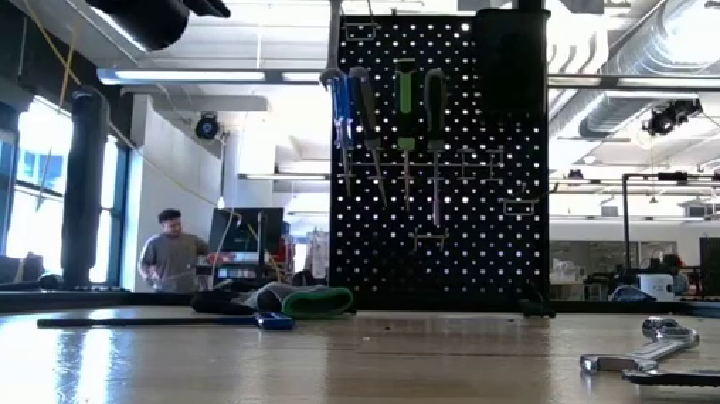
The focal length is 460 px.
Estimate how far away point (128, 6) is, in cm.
33.8
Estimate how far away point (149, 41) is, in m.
0.381
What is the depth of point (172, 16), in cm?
37.1
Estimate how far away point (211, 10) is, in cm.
38.0
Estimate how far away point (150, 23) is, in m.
0.361
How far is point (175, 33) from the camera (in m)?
0.384
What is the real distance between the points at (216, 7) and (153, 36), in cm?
5.6
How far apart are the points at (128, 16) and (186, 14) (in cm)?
5.3
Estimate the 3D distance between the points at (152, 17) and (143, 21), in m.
0.007
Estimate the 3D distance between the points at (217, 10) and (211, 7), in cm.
0.5
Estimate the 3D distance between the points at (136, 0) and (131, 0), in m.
0.004
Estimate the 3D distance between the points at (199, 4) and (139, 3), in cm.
4.6
